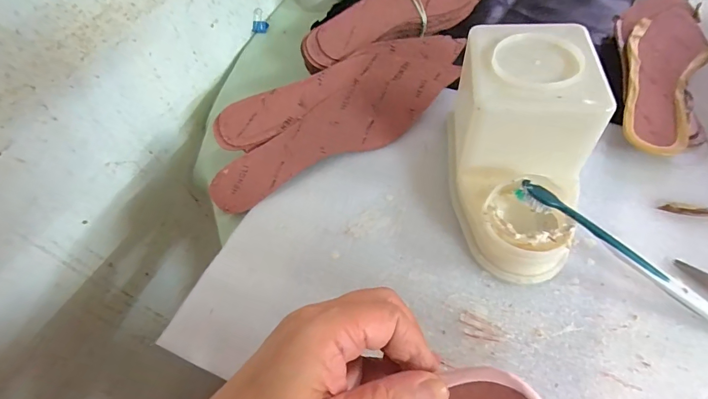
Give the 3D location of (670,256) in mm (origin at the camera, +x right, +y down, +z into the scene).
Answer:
(261, 47, 321)

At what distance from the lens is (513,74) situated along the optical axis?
0.30 meters

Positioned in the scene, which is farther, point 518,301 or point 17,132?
point 17,132

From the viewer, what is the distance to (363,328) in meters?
0.19

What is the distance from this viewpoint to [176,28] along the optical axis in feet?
1.64

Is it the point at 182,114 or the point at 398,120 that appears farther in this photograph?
the point at 182,114

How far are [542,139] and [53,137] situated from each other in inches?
18.66

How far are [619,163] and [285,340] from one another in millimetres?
362

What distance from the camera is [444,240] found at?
343 millimetres

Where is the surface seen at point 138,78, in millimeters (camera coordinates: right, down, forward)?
(-263, -147, 475)

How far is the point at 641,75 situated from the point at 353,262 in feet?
1.23

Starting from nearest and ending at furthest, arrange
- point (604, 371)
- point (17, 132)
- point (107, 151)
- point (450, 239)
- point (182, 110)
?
point (604, 371)
point (450, 239)
point (17, 132)
point (107, 151)
point (182, 110)

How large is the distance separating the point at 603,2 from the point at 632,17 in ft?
0.25

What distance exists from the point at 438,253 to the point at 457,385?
156 millimetres

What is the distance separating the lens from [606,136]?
0.39 metres

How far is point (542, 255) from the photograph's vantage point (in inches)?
11.60

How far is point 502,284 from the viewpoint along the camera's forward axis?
31.9 centimetres

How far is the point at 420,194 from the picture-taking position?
376 mm

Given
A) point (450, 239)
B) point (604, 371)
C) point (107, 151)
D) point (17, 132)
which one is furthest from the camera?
point (107, 151)

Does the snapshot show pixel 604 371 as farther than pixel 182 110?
No

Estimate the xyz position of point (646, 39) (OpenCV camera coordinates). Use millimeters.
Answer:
(344, -188, 458)

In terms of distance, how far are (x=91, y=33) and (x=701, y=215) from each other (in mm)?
612

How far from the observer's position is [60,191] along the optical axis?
1.422 ft
